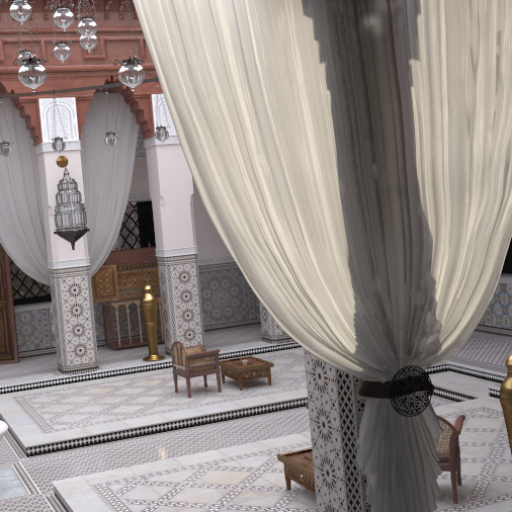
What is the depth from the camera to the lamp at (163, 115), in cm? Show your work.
Opposite edges: (160, 93), (163, 142)
Actual size parallel to the image plane ≈ 27.9 cm
Size in the image = √((163 − 160)² + (142 − 93)²) = 49 px
Focal length ≈ 900 px
Distance = focal length × actual size ÷ size in the image = 900 × 27.9 ÷ 49 = 512.4 cm
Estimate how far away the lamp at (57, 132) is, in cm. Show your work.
Opposite edges: (52, 97), (63, 150)
Actual size parallel to the image plane ≈ 31.4 cm
Size in the image = √((63 − 52)² + (150 − 97)²) = 54 px
Distance = focal length × actual size ÷ size in the image = 900 × 31.4 ÷ 54 = 523.3 cm
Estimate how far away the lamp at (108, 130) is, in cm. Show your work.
Opposite edges: (108, 89), (108, 146)
Actual size parallel to the image plane ≈ 32.6 cm
Size in the image = 146 − 89 = 57 px
Distance = focal length × actual size ÷ size in the image = 900 × 32.6 ÷ 57 = 514.7 cm
